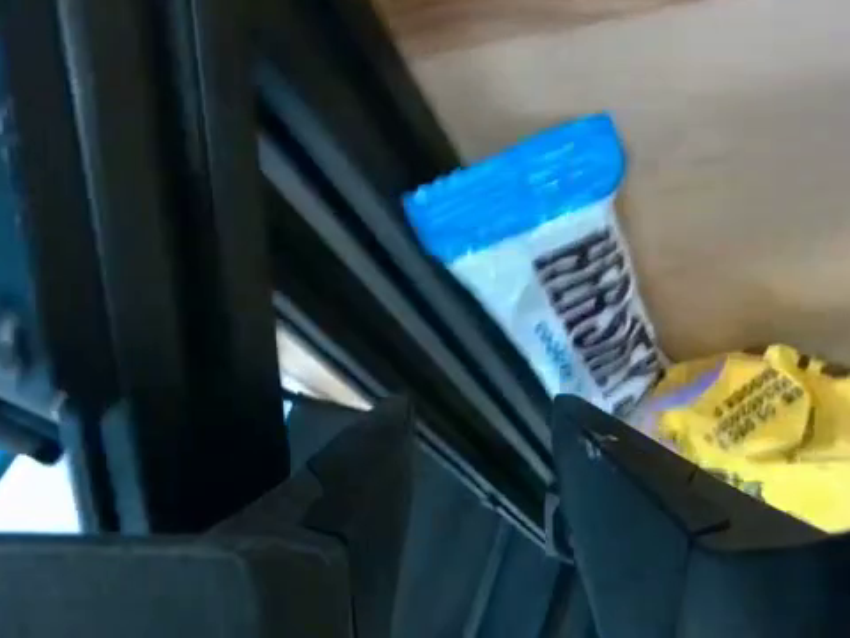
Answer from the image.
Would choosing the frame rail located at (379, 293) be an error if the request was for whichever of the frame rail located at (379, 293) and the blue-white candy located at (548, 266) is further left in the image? no
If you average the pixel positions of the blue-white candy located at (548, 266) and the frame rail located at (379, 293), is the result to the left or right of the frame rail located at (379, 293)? right
